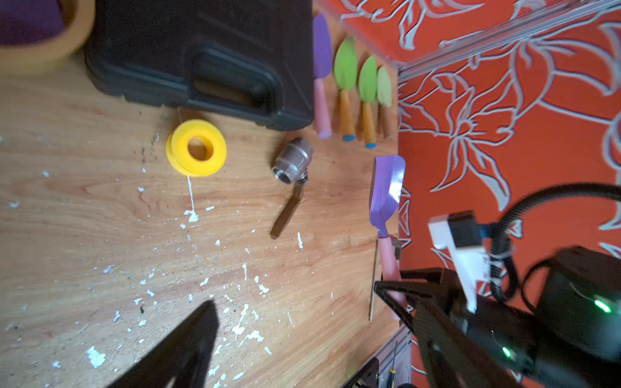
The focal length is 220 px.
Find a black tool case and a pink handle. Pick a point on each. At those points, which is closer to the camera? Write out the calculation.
Black tool case: at (216, 55), depth ≈ 21.8 cm
Pink handle: at (322, 117), depth ≈ 37.4 cm
Compare the depths: 21.8 < 37.4
Closer: black tool case
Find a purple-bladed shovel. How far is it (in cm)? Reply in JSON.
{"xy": [322, 43], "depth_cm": 40.3}
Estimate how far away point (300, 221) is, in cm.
37.7
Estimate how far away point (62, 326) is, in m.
0.187
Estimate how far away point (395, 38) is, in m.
0.568
